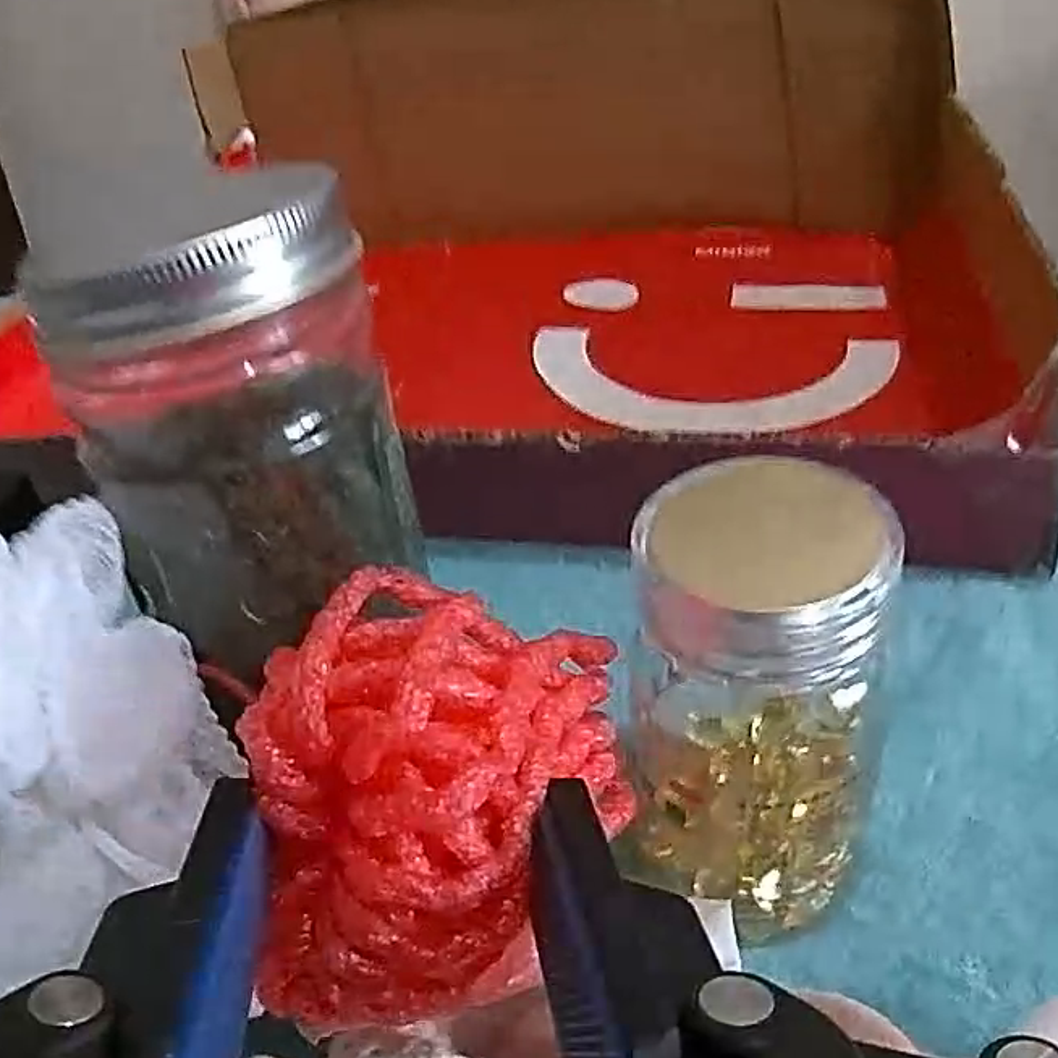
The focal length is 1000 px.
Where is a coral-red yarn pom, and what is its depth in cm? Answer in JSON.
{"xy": [403, 746], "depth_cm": 10.7}
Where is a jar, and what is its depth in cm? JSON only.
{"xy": [764, 563], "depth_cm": 13.1}
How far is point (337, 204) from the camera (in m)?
0.152
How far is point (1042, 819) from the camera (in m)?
0.164
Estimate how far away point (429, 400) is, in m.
0.351
